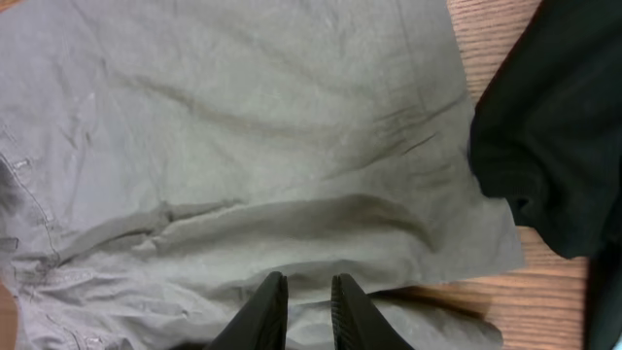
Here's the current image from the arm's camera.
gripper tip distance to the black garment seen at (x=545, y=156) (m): 0.181
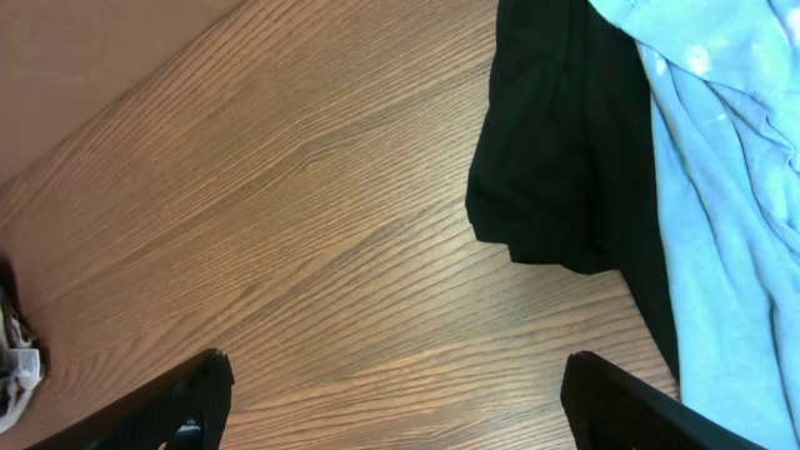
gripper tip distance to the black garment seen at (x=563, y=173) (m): 0.250
